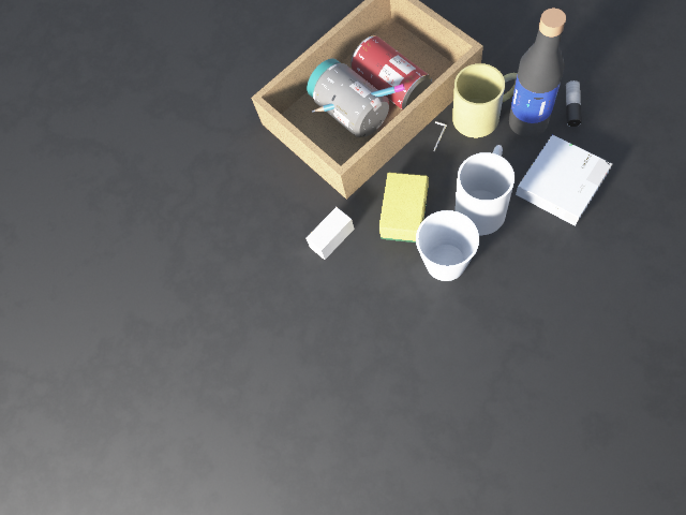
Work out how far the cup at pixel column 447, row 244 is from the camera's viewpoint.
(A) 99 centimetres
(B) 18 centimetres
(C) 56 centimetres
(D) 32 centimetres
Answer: A
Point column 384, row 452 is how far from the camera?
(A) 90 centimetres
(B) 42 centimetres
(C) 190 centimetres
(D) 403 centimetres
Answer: A
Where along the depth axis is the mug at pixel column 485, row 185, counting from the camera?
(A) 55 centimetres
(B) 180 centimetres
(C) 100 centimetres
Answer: C
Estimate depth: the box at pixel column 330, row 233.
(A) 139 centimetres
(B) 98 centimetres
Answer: B
